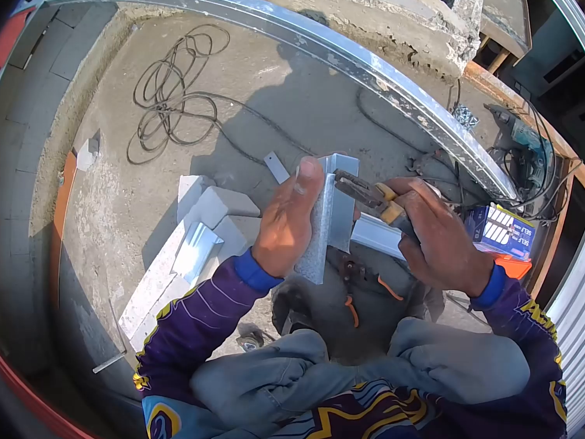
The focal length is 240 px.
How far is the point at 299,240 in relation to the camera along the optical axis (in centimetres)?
21.6

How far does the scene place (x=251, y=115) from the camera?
68.2 centimetres

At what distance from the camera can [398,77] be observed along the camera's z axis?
335mm

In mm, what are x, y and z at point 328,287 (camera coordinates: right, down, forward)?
(94, 181, 617)

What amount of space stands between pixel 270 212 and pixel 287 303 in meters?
0.444

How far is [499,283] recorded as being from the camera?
198mm

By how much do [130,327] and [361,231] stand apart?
0.762 m

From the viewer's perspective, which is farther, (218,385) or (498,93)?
(498,93)

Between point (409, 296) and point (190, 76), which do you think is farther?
point (190, 76)

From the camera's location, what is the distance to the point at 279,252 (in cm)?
22.4

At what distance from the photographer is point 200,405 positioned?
18.7cm

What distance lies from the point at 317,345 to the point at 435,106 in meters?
0.566

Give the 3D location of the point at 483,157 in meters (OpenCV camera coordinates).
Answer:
(0.407, -0.136, 0.378)

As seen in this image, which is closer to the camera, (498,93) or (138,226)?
(498,93)

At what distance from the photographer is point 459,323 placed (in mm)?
532

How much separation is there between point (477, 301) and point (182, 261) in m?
0.559

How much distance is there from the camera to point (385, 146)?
589 millimetres

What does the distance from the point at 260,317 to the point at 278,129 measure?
1.828ft

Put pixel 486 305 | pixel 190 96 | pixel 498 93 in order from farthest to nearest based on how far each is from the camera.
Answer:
pixel 190 96 > pixel 498 93 > pixel 486 305

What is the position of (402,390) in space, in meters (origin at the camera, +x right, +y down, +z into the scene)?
(0.156, 0.255, 0.258)

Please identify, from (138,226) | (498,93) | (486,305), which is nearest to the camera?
(486,305)

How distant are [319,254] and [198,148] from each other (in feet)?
2.129

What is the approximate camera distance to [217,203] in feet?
1.584
